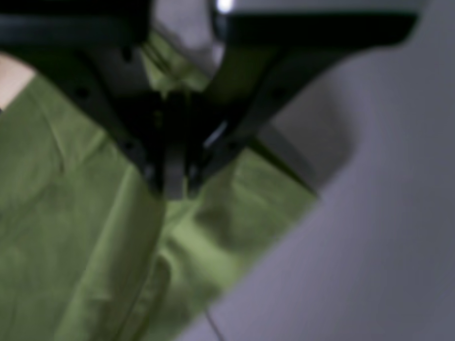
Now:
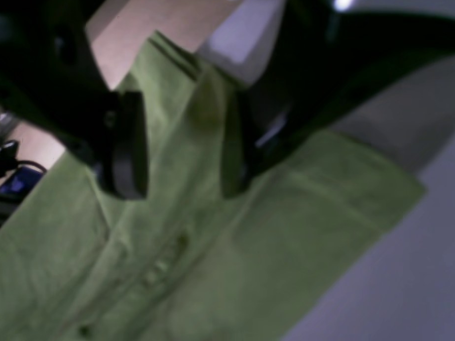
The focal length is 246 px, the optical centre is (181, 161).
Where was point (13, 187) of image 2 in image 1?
out of view
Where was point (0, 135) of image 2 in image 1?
out of view
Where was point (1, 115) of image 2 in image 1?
out of view
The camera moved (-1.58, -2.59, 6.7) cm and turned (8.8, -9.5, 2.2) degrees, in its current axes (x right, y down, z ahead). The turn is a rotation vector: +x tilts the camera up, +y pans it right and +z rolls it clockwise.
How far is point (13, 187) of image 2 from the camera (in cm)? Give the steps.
Match in image 1: out of view, so can't triangulate
Estimated depth ≈ 37.6 cm
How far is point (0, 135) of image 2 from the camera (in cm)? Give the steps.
Match in image 1: out of view, so can't triangulate
Estimated depth ≈ 164.1 cm
